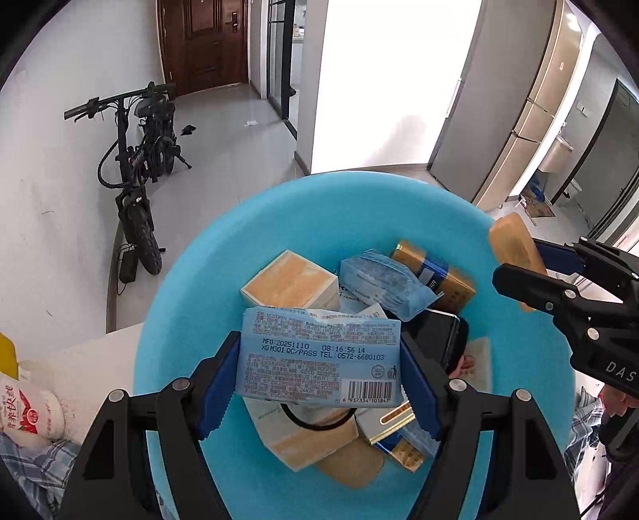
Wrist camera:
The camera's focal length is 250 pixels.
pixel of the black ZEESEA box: not visible
the tan box seen at (290,282) distance to camera: 16.9 cm
less depth (the light blue wipes packet seen at (320,358) vs point (154,127)): the light blue wipes packet seen at (320,358)
blue basin position in the image: (280,208)
depth of point (205,93): 252.4 cm
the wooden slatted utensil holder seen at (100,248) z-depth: not found
